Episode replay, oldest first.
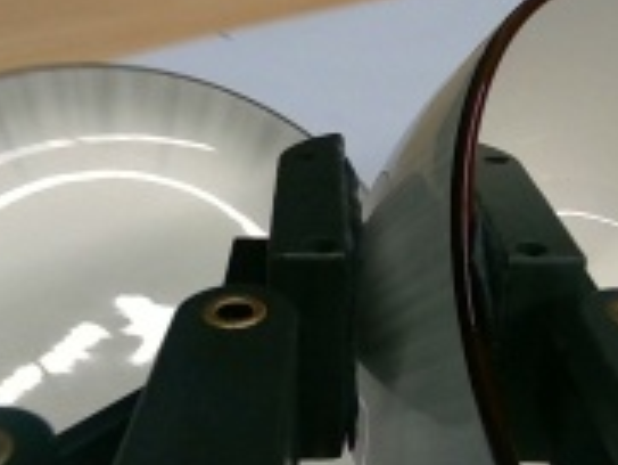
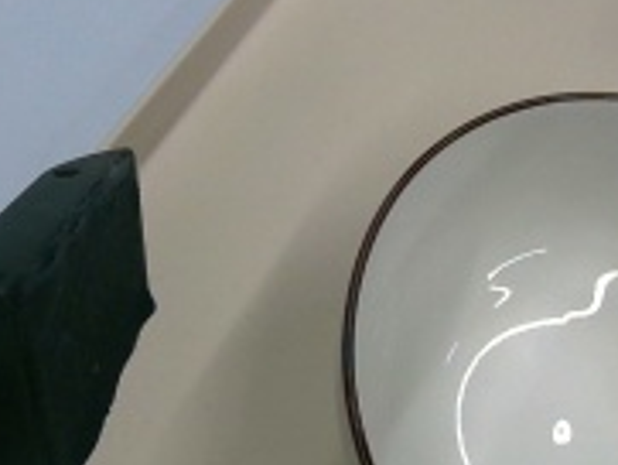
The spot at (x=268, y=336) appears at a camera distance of 19 cm.
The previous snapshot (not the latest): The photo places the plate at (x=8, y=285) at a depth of 23 cm.
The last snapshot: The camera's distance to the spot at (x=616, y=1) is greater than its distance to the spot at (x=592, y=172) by 9 cm.
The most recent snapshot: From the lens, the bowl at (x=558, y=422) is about 17 cm away.
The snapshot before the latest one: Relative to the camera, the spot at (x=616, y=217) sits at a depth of 16 cm.
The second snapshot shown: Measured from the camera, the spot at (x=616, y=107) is 15 cm away.
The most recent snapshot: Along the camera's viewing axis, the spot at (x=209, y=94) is 22 cm out.
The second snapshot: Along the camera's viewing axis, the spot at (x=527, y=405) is 18 cm out.
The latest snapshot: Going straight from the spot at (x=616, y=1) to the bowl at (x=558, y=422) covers 16 cm.
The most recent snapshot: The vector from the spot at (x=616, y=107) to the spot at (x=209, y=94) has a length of 12 cm.
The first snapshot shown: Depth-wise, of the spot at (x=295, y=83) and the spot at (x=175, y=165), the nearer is the spot at (x=175, y=165).
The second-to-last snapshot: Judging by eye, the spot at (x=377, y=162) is 31 cm from the camera.
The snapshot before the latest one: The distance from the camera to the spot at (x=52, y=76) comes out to 25 cm.
